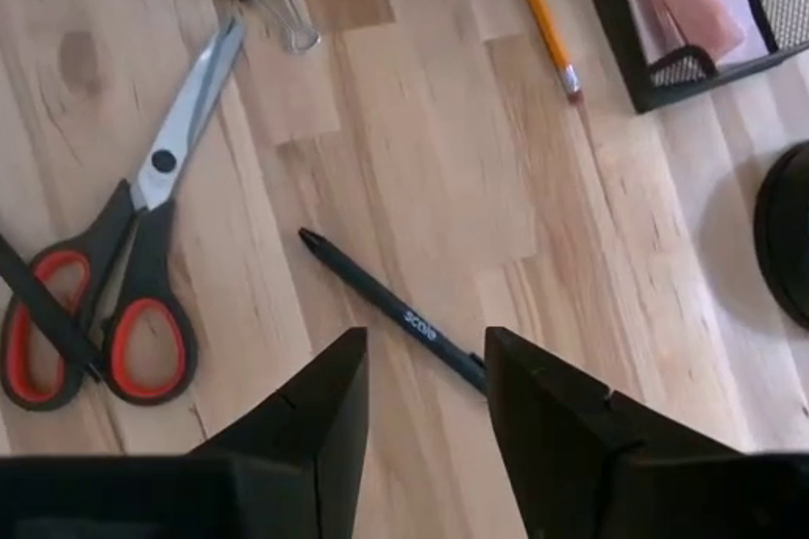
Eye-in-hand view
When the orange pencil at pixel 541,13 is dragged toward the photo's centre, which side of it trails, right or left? right
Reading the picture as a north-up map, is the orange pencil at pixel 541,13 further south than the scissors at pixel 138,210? no
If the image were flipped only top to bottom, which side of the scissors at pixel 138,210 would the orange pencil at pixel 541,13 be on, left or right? right
